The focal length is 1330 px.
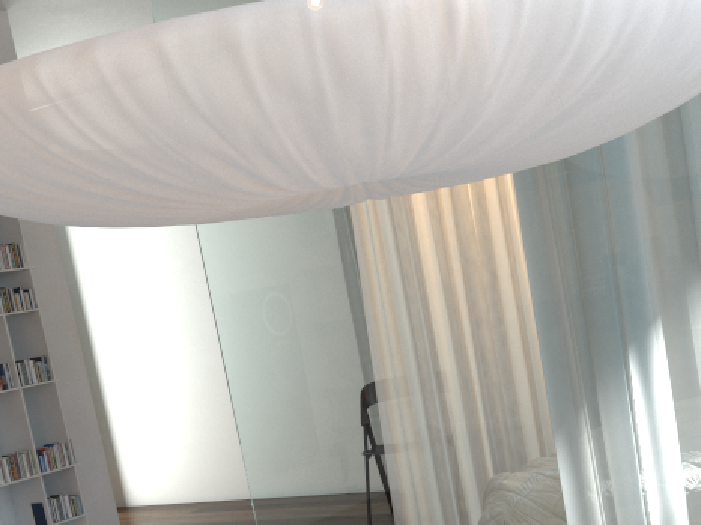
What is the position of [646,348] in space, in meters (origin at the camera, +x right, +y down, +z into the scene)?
(0.75, 0.21, 3.37)

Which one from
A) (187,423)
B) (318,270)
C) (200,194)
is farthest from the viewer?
(187,423)

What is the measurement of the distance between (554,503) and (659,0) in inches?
78.4

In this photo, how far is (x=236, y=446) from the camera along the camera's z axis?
875 cm

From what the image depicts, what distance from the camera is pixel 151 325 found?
908 cm

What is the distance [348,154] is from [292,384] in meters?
2.21

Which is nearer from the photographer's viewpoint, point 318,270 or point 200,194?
point 200,194

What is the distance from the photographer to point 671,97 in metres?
2.21

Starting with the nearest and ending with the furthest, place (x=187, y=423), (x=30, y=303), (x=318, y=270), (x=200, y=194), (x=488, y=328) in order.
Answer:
1. (x=200, y=194)
2. (x=488, y=328)
3. (x=318, y=270)
4. (x=30, y=303)
5. (x=187, y=423)

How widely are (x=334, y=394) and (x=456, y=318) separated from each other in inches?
19.9

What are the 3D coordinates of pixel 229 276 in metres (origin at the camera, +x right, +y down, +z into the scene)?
(-0.37, 0.05, 4.19)

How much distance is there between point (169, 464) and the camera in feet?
30.0

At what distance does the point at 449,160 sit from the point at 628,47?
0.35 m

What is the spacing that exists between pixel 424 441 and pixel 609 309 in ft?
2.36

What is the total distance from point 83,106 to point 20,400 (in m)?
4.51

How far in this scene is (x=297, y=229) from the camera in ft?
13.2

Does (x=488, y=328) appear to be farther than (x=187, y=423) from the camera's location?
No

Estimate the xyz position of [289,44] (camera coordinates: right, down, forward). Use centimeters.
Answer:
(-7, -26, 171)

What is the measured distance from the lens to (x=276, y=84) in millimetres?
1756

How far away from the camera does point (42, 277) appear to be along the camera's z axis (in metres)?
6.60

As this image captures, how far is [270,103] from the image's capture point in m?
1.78

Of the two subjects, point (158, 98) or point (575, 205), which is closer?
point (158, 98)

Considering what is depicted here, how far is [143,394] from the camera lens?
920 centimetres
